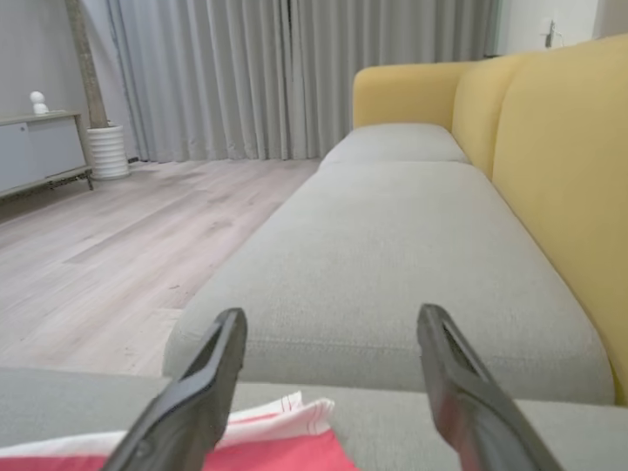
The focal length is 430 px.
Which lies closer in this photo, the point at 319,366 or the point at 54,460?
the point at 54,460

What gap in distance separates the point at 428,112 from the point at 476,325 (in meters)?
2.206

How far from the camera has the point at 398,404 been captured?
13.54 inches

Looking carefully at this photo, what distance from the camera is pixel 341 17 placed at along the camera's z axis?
325.7 centimetres

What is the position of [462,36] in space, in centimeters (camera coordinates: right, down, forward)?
(104.2, -138.6, 312.6)

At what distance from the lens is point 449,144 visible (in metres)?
1.776

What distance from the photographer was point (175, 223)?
2112 mm

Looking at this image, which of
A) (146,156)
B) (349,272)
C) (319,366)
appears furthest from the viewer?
(146,156)

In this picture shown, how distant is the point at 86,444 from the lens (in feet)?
0.831

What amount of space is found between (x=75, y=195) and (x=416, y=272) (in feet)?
9.133

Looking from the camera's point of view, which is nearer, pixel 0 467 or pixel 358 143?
pixel 0 467

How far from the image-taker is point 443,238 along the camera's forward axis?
28.14 inches

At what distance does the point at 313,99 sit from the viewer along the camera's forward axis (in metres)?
3.474

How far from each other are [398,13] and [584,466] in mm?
3387

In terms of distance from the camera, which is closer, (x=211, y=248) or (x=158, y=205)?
(x=211, y=248)

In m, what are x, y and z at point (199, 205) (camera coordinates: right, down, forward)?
(-0.629, -0.162, 2.408)

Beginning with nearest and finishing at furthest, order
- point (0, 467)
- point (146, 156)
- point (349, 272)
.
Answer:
point (0, 467) < point (349, 272) < point (146, 156)

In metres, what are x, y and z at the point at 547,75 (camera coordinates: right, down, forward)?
(0.517, -0.354, 0.973)

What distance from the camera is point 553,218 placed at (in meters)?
0.756

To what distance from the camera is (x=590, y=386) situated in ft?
1.502

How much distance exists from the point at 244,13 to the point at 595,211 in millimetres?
3338

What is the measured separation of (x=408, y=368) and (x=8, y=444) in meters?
0.384

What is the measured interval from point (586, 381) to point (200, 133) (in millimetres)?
3643
